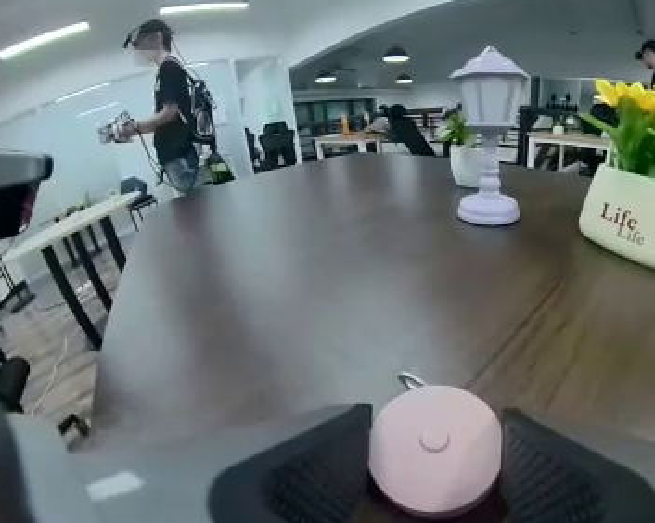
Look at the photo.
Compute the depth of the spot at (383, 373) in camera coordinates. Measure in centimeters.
13.8

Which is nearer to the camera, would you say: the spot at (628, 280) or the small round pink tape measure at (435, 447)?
small round pink tape measure at (435, 447)

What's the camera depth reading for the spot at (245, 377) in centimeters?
16.0

